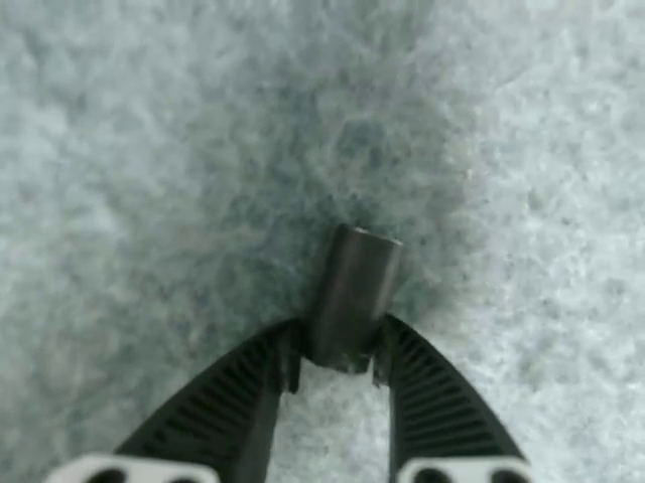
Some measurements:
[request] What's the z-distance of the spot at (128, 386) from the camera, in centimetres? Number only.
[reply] 9.7
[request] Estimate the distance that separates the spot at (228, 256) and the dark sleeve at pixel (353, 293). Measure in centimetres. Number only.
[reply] 2.9
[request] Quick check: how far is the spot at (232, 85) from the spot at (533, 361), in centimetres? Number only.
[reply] 9.8
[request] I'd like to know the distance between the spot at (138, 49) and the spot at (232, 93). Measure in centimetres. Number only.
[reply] 2.0
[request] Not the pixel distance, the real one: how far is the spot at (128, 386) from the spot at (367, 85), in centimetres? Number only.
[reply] 8.4
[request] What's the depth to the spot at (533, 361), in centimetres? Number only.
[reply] 11.5
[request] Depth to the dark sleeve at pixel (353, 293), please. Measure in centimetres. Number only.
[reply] 10.2
